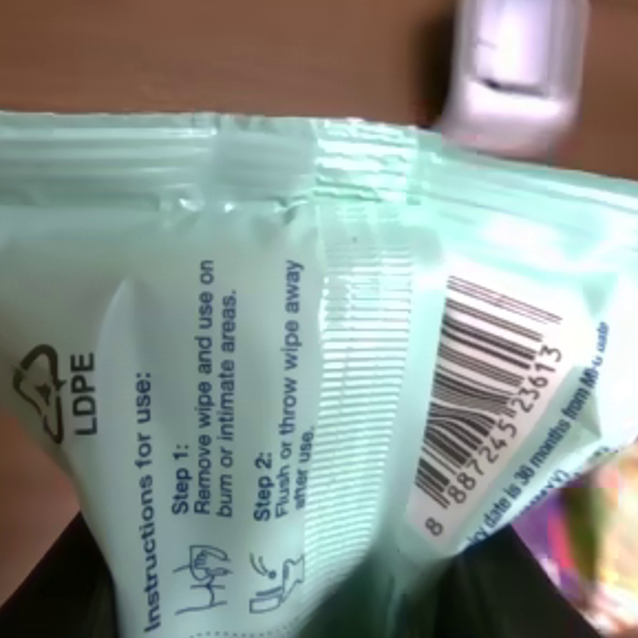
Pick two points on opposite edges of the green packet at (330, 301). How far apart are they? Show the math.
Actual span ≈ 5.3 cm
Endpoints: (326, 600), (334, 121)
Span in pixels = √((334 − 326)² + (600 − 121)²) = 479 px
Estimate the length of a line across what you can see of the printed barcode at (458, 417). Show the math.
Actual span ≈ 2.4 cm
Endpoints: (428, 495), (506, 296)
Span in pixels = √((506 − 428)² + (495 − 296)²) = 214 px
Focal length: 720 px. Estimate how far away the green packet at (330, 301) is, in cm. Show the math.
Distance = focal length × actual span / span in pixels = 720 × 5.3 / 479 = 8.0 cm
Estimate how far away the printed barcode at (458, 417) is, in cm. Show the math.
Distance = focal length × actual span / span in pixels = 720 × 2.4 / 214 = 8.1 cm
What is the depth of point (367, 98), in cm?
57.4
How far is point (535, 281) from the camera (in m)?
0.085
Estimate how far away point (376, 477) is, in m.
0.075
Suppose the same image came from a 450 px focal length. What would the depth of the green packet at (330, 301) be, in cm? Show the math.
Distance = focal length × actual span / span in pixels = 450 × 5.3 / 479 = 5.0 cm
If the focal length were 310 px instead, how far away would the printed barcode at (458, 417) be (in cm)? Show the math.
Distance = focal length × actual span / span in pixels = 310 × 2.4 / 214 = 3.5 cm
